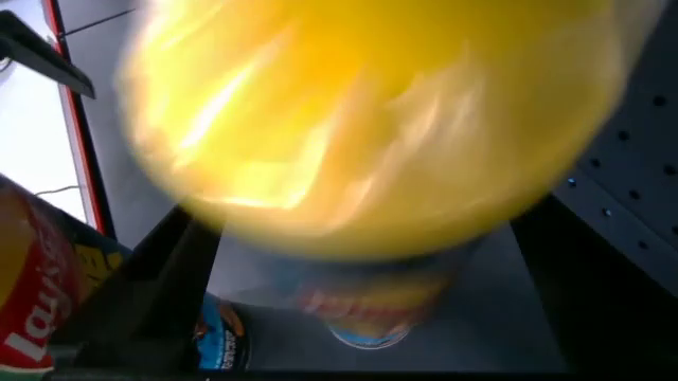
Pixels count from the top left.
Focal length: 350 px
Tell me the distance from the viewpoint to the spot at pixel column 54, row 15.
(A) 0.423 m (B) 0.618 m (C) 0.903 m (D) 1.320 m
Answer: A
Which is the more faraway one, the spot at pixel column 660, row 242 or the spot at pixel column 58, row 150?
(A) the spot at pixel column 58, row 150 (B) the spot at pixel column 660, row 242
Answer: A
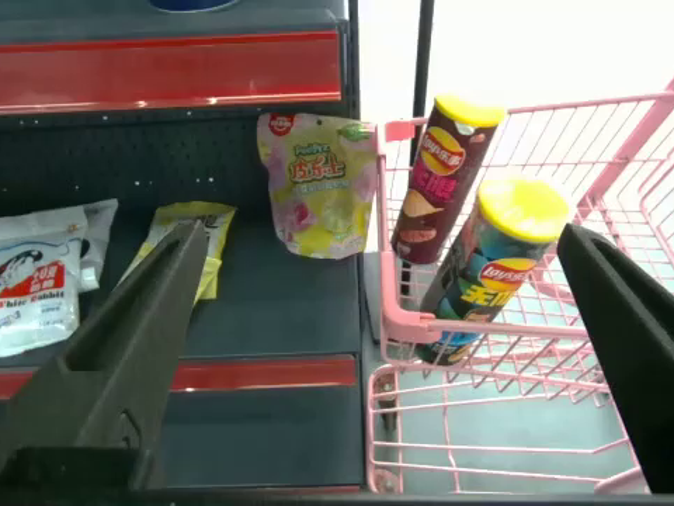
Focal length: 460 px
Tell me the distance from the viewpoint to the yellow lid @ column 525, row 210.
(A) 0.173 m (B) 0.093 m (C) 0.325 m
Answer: C
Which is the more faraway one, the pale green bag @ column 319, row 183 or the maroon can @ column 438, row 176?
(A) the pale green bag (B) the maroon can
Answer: A
